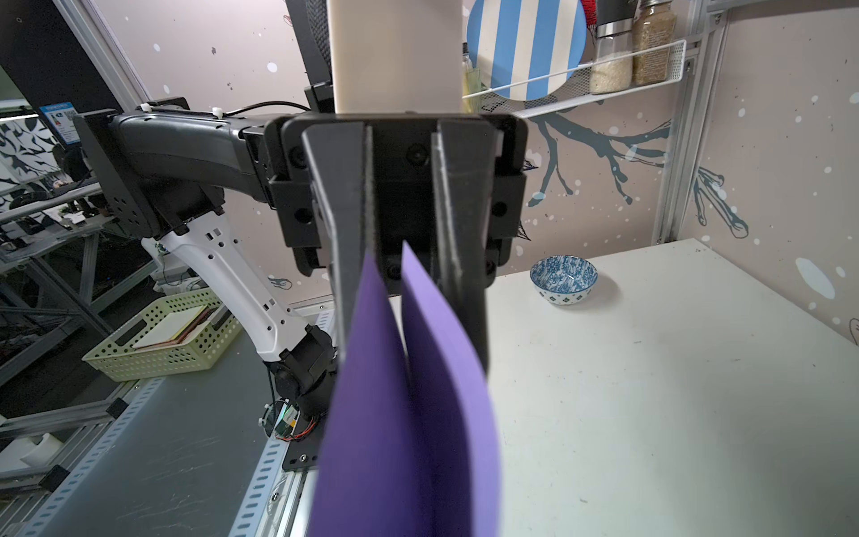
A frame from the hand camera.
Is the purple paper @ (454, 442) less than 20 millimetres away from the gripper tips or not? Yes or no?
no
